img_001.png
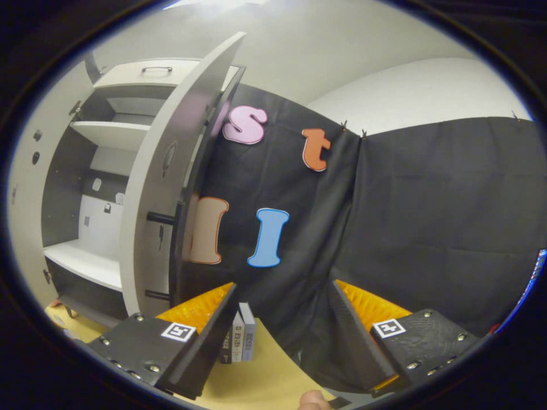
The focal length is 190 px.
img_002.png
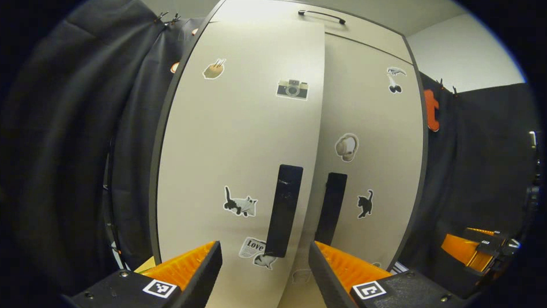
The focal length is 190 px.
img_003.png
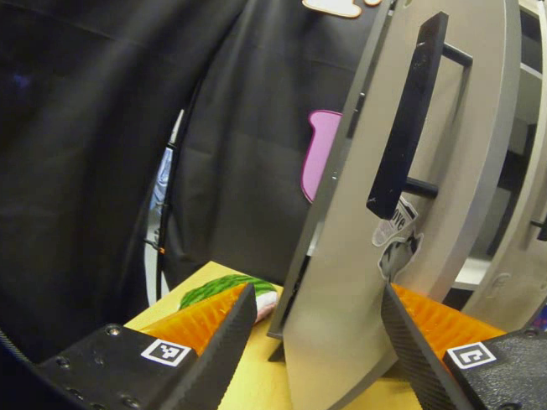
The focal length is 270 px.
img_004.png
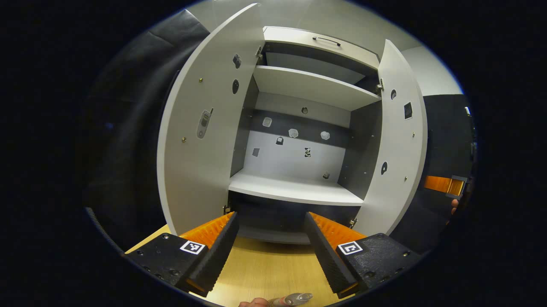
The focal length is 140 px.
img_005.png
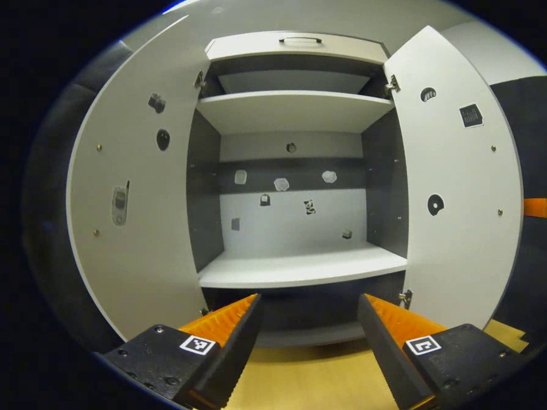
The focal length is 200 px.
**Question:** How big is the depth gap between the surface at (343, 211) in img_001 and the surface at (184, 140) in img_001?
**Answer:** The gap is 0.693 m.

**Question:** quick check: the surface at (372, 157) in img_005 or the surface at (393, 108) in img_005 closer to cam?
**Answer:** The surface at (393, 108) in img_005 is nearer.

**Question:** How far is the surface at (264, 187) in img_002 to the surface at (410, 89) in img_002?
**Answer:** Looks like 0.376 m.

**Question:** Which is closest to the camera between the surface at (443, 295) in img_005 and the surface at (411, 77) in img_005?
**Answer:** I'd say the surface at (443, 295) in img_005.

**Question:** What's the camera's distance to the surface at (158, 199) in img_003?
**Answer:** 0.699 m, roughly.

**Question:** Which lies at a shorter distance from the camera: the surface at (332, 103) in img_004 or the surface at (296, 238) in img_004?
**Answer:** It's the surface at (296, 238) in img_004.

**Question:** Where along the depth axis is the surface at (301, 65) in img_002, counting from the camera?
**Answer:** It's about 0.224 m away.

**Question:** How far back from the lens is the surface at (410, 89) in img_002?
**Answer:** 0.290 m from the camera.

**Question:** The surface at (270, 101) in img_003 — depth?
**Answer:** 0.638 m, roughly.

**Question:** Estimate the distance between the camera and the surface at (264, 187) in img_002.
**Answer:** The camera is 0.220 m from the surface at (264, 187) in img_002.

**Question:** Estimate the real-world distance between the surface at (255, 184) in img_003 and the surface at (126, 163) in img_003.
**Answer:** Around 0.329 m.

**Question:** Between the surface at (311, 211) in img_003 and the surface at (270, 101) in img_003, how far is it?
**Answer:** Somewhere around 0.438 m.

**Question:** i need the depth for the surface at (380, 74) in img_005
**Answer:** Looks like 0.372 m.

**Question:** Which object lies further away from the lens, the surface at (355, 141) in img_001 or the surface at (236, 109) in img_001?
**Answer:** The surface at (355, 141) in img_001 is farther.

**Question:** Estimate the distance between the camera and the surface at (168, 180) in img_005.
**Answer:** Depth: 0.291 m.

